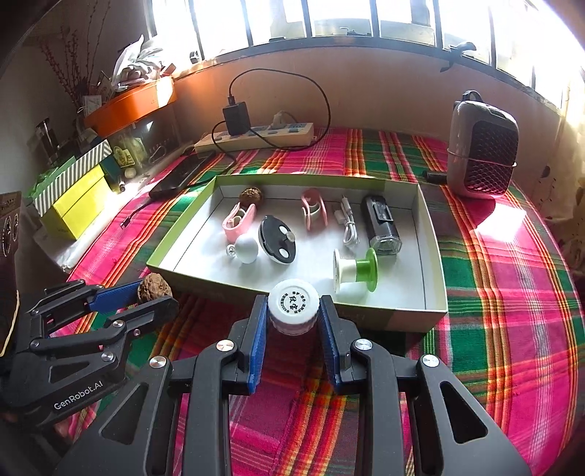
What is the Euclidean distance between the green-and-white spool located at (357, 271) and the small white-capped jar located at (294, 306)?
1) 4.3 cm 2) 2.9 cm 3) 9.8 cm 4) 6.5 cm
4)
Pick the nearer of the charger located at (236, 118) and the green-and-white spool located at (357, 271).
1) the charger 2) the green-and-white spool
2)
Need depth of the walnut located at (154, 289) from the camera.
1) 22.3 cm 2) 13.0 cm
2)
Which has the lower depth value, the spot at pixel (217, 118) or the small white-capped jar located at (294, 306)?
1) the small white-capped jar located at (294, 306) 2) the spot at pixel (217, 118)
1)
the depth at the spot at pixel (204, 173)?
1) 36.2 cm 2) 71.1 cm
1)
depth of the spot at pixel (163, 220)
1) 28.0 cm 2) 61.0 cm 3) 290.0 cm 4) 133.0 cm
1)
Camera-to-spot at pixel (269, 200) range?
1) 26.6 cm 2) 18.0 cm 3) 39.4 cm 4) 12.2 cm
1)
